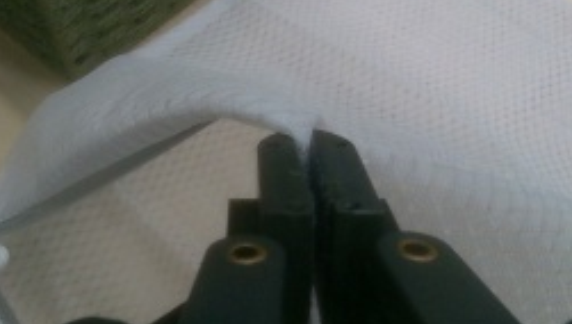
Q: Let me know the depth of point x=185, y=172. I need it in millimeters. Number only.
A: 276
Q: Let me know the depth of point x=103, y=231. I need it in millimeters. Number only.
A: 255
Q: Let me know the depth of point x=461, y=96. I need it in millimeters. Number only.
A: 316
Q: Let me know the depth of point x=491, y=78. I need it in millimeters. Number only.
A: 327
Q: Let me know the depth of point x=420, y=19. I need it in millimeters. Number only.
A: 348
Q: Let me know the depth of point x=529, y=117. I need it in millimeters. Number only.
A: 314
